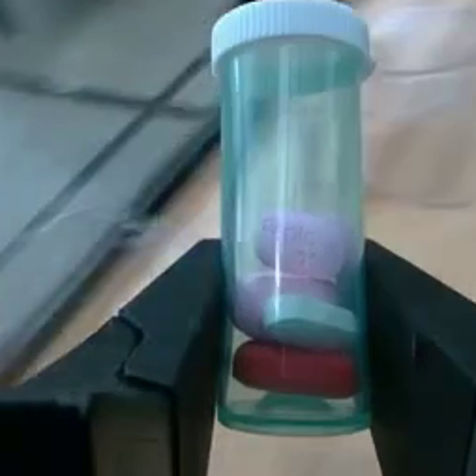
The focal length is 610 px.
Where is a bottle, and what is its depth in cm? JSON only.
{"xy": [293, 64], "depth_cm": 9.6}
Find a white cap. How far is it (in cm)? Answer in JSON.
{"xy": [280, 17], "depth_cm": 9.6}
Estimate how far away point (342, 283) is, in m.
0.090
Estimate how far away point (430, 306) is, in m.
0.078
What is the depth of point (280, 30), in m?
0.096
